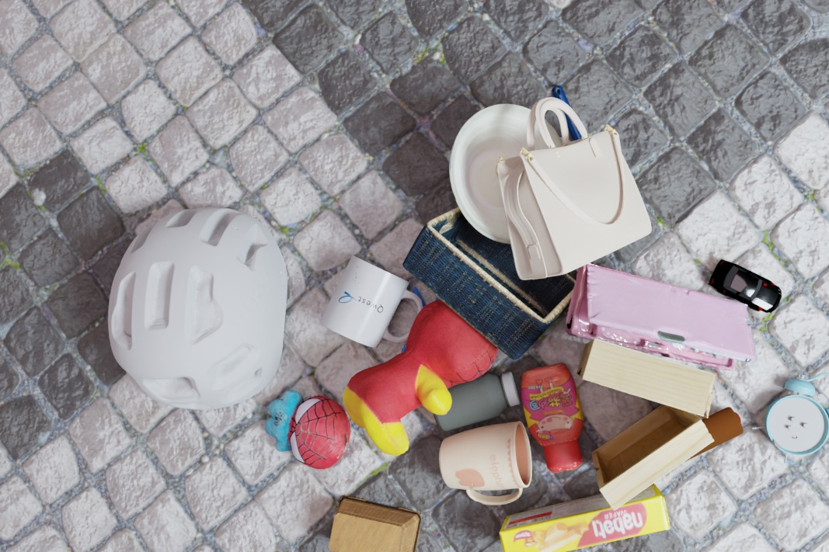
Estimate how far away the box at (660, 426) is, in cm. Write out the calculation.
Opposite edges: (614, 343), (614, 507)
Physical size ≈ 18.7 cm
Apparent size = 507 - 343 = 164 px
Focal length ≈ 710 px
Depth = focal length × physical size / apparent size = 710 × 18.7 / 164 = 81.0 cm
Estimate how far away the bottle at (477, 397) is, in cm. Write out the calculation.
Opposite edges: (435, 418), (515, 385)
Physical size ≈ 11.2 cm
Apparent size = √((515 - 435)² + (418 - 385)²) = 87 px
Depth = focal length × physical size / apparent size = 710 × 11.2 / 87 = 91.4 cm
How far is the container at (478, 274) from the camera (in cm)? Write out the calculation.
Opposite edges: (428, 222), (552, 324)
Physical size ≈ 20.1 cm
Apparent size = √((552 - 428)² + (324 - 222)²) = 161 px
Depth = focal length × physical size / apparent size = 710 × 20.1 / 161 = 88.6 cm
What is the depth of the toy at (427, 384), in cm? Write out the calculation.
Opposite edges: (364, 429), (470, 325)
Physical size ≈ 18.5 cm
Apparent size = √((470 - 364)² + (429 - 325)²) = 148 px
Depth = focal length × physical size / apparent size = 710 × 18.5 / 148 = 88.8 cm
